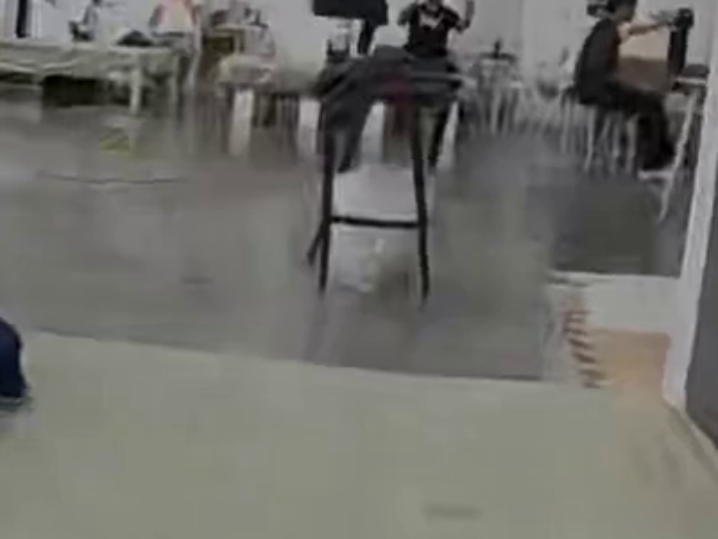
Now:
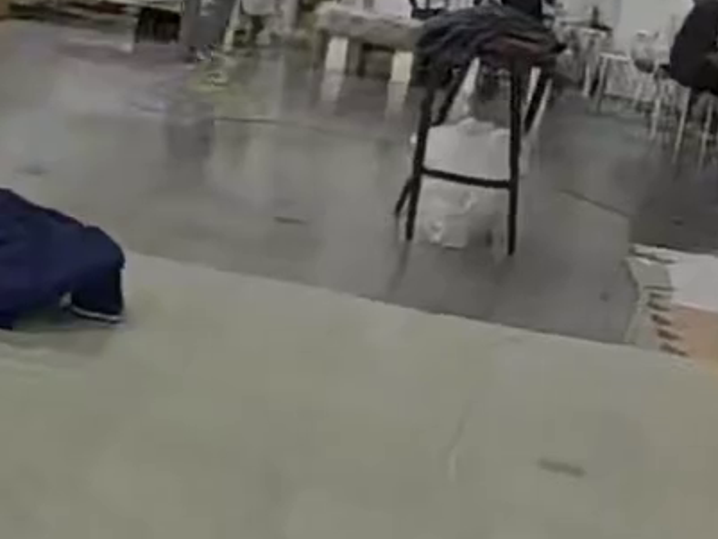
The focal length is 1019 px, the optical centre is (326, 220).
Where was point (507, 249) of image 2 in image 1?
[421, 288]
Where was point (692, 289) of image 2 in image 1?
[607, 310]
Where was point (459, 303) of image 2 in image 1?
[366, 351]
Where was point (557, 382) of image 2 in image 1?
[453, 424]
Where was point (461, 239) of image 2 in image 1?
[372, 283]
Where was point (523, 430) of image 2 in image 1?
[419, 475]
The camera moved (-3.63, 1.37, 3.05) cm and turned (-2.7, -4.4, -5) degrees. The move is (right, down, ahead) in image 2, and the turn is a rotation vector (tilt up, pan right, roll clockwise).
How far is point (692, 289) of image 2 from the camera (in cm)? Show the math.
Same point in image 1: (607, 310)
Lens distortion: too large to triangulate
Depth ≈ 313.6 cm
